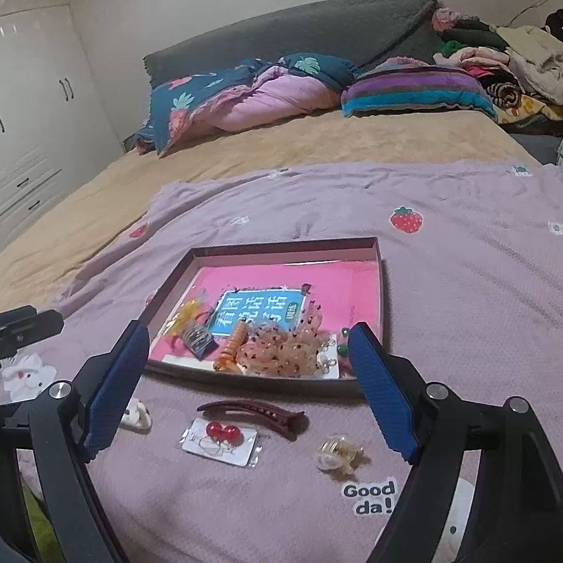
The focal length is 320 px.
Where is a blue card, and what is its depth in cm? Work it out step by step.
Pixel: (280, 305)
Endpoints: (212, 316), (302, 304)
Size in pixels = sqrt((302 - 212)^2 + (316 - 304)^2) = 91 px
True size: about 12.4 cm
Distance = focal length * true size / size in pixels = 320 * 12.4 / 91 = 43.6 cm
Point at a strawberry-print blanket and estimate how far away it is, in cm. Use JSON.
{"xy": [518, 284], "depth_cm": 28.8}
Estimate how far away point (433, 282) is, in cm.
35.2
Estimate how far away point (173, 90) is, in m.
1.38
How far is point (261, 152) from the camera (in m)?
1.02
